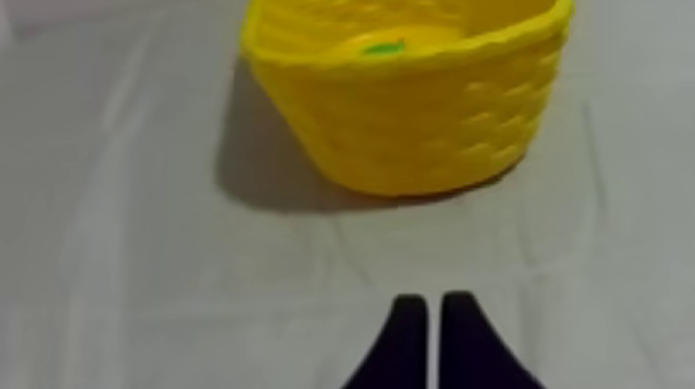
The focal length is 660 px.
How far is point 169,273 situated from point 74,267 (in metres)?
0.074

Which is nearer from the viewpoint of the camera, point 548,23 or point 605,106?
point 548,23

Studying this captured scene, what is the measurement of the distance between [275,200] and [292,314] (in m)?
0.094

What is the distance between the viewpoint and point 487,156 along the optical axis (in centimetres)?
38.3

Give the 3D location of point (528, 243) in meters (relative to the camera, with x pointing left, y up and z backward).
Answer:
(-0.103, -0.028, -0.369)

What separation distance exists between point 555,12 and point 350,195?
17.0 centimetres

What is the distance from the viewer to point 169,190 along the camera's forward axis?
1.471 feet

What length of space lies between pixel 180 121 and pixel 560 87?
0.966 ft

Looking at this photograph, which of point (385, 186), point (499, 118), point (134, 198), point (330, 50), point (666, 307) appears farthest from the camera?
point (330, 50)

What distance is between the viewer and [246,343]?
13.62 inches

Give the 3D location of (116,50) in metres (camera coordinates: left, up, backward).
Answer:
(0.230, 0.140, -0.614)

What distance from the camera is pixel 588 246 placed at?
14.17 inches

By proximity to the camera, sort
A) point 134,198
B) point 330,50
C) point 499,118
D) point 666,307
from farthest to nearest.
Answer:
point 330,50
point 134,198
point 499,118
point 666,307

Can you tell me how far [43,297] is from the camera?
15.37 inches

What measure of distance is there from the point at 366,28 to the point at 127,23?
10.97 inches

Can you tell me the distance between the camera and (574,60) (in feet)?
1.640

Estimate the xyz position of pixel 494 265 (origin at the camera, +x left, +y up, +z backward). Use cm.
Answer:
(-8.1, -4.0, -36.1)

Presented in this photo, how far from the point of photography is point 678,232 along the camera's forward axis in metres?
0.356

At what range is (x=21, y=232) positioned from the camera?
441mm

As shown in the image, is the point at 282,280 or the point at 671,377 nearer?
the point at 671,377

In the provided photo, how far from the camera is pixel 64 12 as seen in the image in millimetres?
677

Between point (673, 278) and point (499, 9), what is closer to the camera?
point (673, 278)

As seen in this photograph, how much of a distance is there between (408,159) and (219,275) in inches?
5.12
